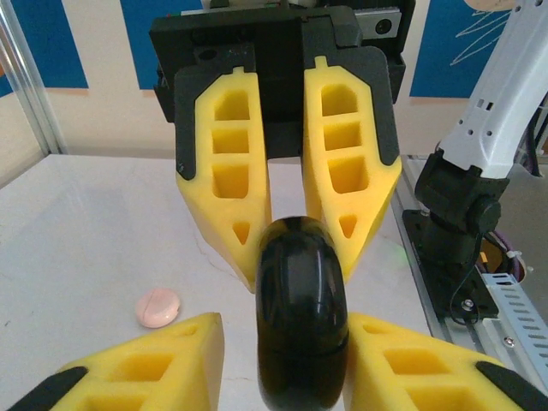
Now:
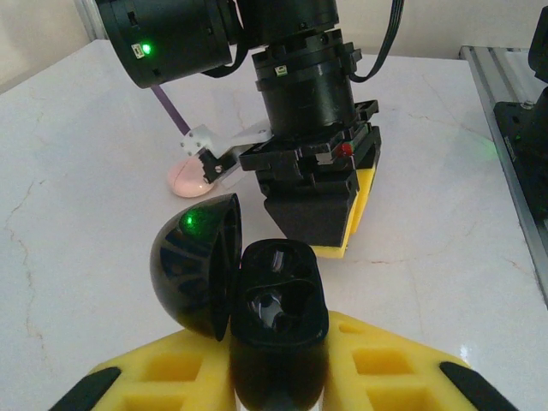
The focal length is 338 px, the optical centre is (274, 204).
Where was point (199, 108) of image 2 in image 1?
[158, 228]
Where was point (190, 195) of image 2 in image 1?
[157, 325]
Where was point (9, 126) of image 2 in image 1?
out of view
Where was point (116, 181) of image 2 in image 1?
[84, 315]
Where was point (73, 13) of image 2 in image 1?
[27, 131]
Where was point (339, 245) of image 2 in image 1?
hidden
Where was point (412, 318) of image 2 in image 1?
out of view
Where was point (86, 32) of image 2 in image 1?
[39, 145]
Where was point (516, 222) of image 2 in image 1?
[425, 323]
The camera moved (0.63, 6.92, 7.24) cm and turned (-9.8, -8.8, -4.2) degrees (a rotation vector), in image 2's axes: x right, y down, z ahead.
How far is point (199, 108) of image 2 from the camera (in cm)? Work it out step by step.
In image 1: (158, 228)
Lens distortion: small
Without the rotation = (158, 228) rotated by (9.8, 8.8, 4.2) degrees = (214, 164)
Shift in y = 164 - 108 = 56 px
Pixels from centre = 164 - 204 = -40 px
Depth = (focal length * move down - pixels from centre * move ahead) / shift = (338 * 6.92 - (-40) * 7.24) / 56 = (2338.96 - (-289.6)) / 56 = 2628.56 / 56 = 46.9 cm
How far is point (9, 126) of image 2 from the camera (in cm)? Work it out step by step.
In image 1: out of view, so can't triangulate
Depth by eye: about 45.3 cm
